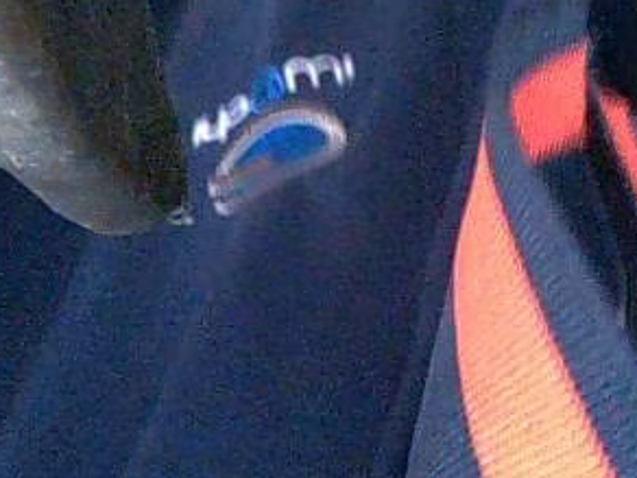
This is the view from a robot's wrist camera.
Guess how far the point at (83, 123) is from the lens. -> 70 mm
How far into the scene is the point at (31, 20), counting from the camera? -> 60 mm
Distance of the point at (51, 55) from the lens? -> 63 mm
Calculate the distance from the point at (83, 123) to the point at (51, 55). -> 8 mm
